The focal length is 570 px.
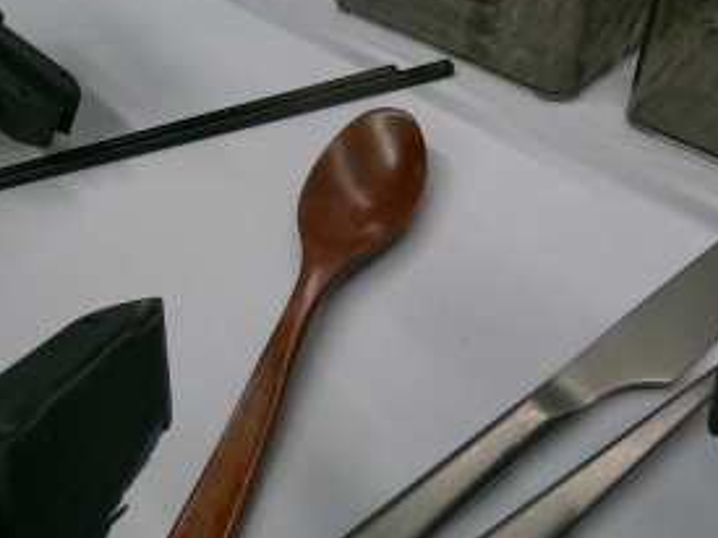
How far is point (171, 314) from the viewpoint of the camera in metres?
0.183

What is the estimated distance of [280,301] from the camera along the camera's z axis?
0.180 meters

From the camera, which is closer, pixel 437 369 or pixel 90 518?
pixel 90 518

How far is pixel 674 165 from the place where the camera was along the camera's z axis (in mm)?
190

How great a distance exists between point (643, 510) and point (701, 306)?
6.1 centimetres

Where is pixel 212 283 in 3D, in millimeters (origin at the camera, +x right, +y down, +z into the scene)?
(-48, 5, 189)

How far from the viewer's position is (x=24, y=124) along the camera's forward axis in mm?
224

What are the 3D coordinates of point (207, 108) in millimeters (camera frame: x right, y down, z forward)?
(-68, -72, 259)

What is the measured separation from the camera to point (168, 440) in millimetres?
155

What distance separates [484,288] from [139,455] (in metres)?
0.116

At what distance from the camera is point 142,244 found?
208 millimetres

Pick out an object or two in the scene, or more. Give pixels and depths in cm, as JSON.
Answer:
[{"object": "wooden spoon", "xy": [351, 210], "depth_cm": 18.5}, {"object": "knife", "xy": [664, 327], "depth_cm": 15.0}]

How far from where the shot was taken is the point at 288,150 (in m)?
0.230

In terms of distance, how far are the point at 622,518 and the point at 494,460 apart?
1.18 inches

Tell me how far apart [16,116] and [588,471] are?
0.232 m

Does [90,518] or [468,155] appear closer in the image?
[90,518]

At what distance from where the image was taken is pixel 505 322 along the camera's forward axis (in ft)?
0.529
